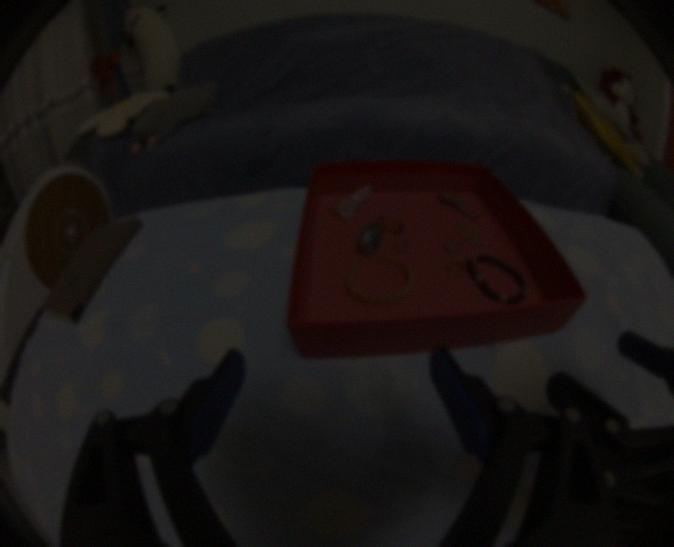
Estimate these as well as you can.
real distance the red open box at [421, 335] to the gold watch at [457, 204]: 0.216 metres
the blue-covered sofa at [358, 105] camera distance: 0.721 metres
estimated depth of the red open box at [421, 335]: 0.165 metres
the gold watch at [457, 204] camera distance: 0.302 metres
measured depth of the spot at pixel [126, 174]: 0.721 metres
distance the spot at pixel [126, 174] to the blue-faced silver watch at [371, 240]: 1.076 metres
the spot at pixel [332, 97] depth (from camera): 0.837 metres
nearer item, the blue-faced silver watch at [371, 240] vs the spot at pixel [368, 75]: the blue-faced silver watch at [371, 240]
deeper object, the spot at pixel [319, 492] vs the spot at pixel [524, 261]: the spot at pixel [524, 261]
